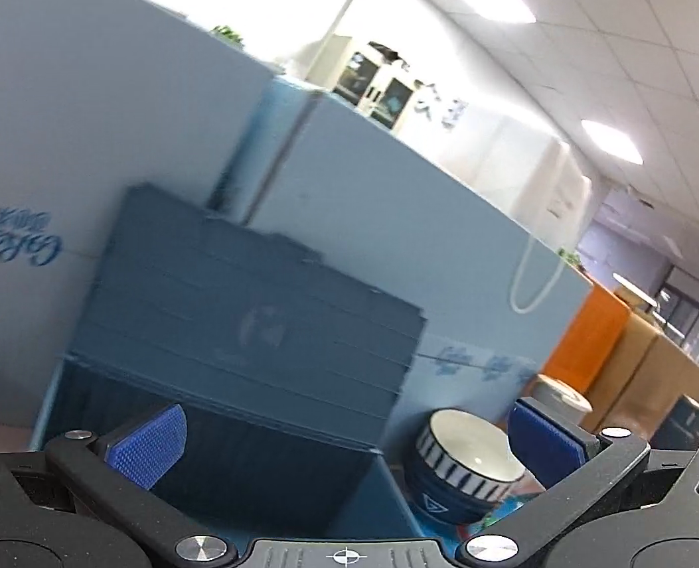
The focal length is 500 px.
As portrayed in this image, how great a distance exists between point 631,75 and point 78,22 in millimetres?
3889

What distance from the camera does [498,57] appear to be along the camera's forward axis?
442.3cm

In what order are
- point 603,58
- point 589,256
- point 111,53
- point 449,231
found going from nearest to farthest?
point 111,53
point 449,231
point 603,58
point 589,256

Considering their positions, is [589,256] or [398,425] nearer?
[398,425]

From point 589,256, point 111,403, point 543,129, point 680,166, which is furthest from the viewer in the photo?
point 589,256

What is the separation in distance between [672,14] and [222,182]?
290.5 cm

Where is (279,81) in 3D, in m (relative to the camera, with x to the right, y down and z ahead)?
(-0.040, -0.115, 0.264)

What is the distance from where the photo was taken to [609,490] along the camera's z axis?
7.5cm

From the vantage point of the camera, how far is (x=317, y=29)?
3.653 m

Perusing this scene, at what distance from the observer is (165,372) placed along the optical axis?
0.256 m

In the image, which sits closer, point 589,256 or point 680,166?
point 680,166

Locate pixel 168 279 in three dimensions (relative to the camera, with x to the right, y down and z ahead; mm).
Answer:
(-97, -2, 253)

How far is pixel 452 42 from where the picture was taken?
13.910 ft

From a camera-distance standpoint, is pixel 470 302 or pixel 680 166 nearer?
pixel 470 302

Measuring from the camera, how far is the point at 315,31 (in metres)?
3.651

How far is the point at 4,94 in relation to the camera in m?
0.181

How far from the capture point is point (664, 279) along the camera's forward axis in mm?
5907

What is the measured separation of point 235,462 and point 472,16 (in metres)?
4.426

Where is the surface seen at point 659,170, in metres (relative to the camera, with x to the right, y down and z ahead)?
(3.299, -1.204, 4.443)

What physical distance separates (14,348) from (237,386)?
140 millimetres

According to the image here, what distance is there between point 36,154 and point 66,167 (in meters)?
0.018

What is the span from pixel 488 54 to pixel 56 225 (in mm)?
5055

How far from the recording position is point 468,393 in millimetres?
503
